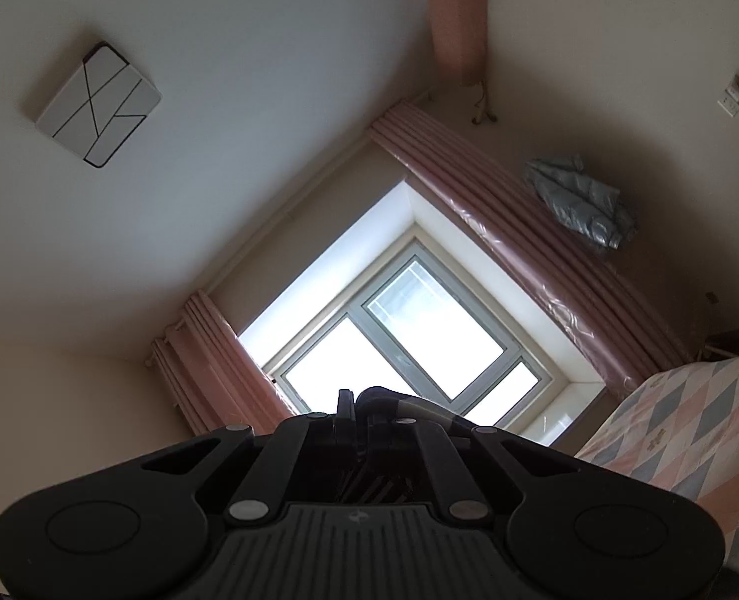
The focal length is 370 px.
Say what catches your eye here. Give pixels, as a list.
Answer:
- garment (388, 401)

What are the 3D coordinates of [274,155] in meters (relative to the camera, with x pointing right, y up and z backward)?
(-0.546, 0.841, -1.997)

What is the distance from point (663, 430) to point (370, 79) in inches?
89.59

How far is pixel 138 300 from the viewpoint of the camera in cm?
198.3

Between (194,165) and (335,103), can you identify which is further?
(335,103)

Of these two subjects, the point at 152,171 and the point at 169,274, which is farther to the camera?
the point at 169,274

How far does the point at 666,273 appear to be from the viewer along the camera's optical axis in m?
1.735

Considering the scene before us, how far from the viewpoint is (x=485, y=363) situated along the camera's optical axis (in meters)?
2.796

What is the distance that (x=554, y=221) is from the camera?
1.945 metres

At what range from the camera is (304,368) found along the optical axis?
304.2cm

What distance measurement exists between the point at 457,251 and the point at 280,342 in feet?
5.129

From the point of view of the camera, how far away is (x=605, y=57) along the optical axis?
1105mm

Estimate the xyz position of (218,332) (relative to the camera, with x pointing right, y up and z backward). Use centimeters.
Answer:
(-97.8, -20.7, -227.0)

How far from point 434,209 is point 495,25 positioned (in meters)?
1.298

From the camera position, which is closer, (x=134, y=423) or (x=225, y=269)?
(x=134, y=423)

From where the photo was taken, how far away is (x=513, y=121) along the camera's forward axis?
2060 mm

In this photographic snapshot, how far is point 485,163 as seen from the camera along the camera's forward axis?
6.948 feet

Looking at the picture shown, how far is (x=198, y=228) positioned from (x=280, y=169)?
60.4cm
